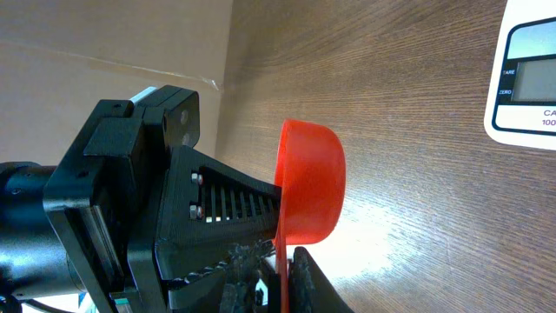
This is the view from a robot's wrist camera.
From where the picture was taken, the point at <525, 271> is about 0.156 metres away.
From where the picture was taken, the point at <269, 236> is about 0.129 metres away.
From where the picture was taken, the point at <400, 272> is about 0.228 metres away.
From where the picture was taken, the point at <149, 249> is about 0.100 metres away.
From where the picture was taken, the point at <318, 143> is about 0.125 metres away.
From where the picture was taken, the point at <171, 266> is about 0.104 metres away.
The vector from the point at <318, 143> to the point at <269, 236> has a length of 0.048 metres.
